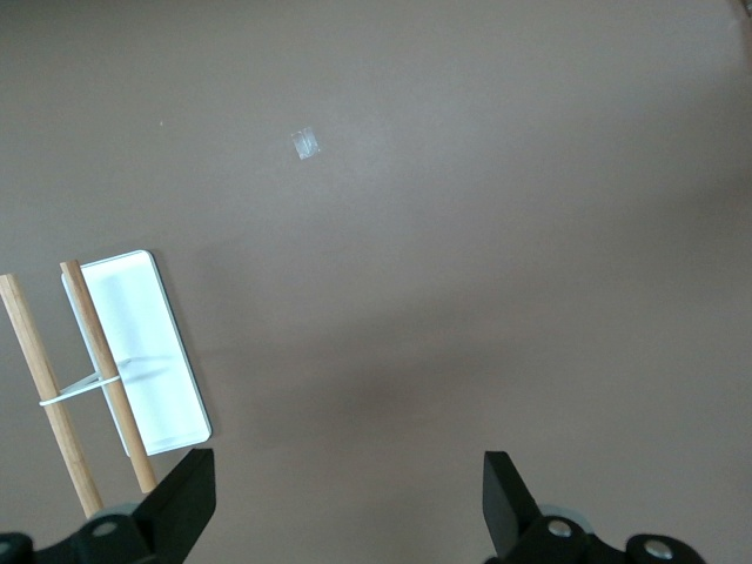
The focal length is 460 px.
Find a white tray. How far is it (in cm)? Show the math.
Position in the image: (123, 282)
Edges: (115, 257), (179, 447)
Size in the image = √((179 − 115)² + (447 − 257)²) = 200 px
Real size ≈ 24.0 cm
Distance = focal length × real size / size in the image = 460 × 24.0 / 200 = 55.2 cm
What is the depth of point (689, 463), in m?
0.568
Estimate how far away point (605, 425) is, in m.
0.560
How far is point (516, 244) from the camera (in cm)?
52.8
